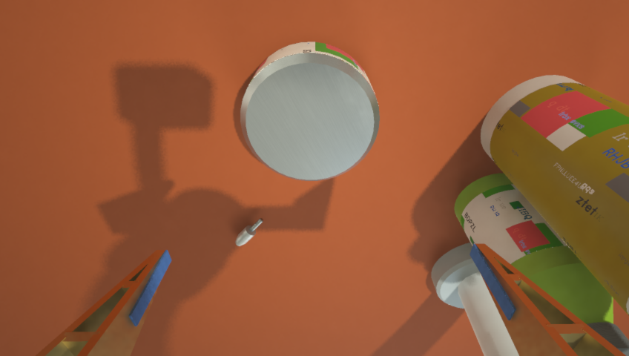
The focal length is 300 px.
To line the gripper up with the can, it needs to move 0.4 cm left.
Laterally, the plug lies away from the gripper tips by 6.1 cm left.
Measured from the fingertips, the bottle at (535, 251) is 15.7 cm away.
The lateral move that lines the hand up with the spot at pixel (456, 86) is 9.4 cm right.
The spot at pixel (490, 62) lies roughly 17.2 cm from the fingertips.
The gap from the gripper tips to the spot at pixel (443, 320) is around 34.9 cm.
